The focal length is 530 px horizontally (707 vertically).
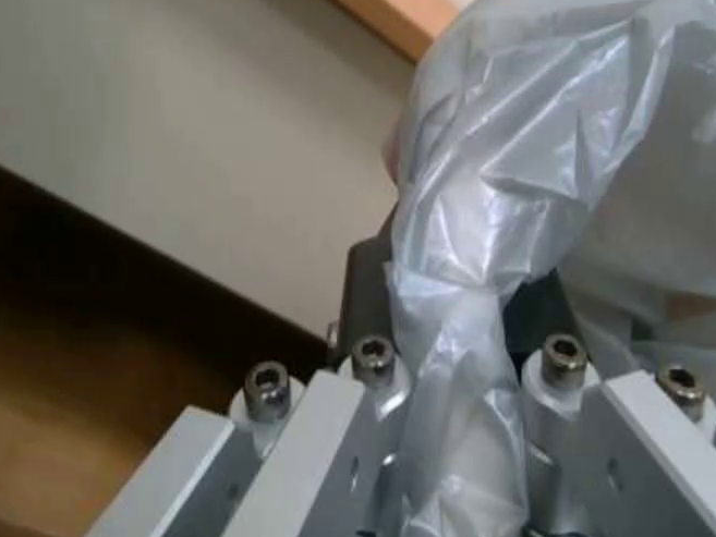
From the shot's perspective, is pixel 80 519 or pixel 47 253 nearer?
pixel 80 519

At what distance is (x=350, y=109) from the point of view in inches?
11.42

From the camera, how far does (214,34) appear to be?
0.887 feet

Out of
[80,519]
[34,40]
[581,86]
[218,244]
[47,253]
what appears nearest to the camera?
[581,86]

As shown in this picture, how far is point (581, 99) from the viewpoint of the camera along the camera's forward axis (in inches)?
4.79

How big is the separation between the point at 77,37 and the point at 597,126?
252 mm

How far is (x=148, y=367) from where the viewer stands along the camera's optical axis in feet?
1.825

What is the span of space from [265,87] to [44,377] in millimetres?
336

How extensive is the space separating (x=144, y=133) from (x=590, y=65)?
9.40 inches

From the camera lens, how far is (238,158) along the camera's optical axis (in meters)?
0.299

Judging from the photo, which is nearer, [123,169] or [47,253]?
[123,169]

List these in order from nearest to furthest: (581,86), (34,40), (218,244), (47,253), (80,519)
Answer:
(581,86) → (34,40) → (218,244) → (80,519) → (47,253)

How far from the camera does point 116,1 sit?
26.1cm

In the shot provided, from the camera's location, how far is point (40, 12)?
0.858 feet

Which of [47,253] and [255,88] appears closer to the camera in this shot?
[255,88]

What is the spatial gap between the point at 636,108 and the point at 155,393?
0.511m

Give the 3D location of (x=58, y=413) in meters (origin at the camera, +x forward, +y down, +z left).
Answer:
(0.474, 0.092, 0.255)

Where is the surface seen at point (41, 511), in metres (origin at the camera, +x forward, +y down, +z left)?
(0.420, 0.136, 0.236)

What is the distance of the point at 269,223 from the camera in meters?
0.316

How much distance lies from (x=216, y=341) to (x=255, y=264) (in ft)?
1.082

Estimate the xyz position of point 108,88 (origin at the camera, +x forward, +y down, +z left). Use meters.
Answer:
(0.278, -0.070, 0.129)

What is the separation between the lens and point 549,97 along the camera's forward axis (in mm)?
121

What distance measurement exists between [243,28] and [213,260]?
0.348ft
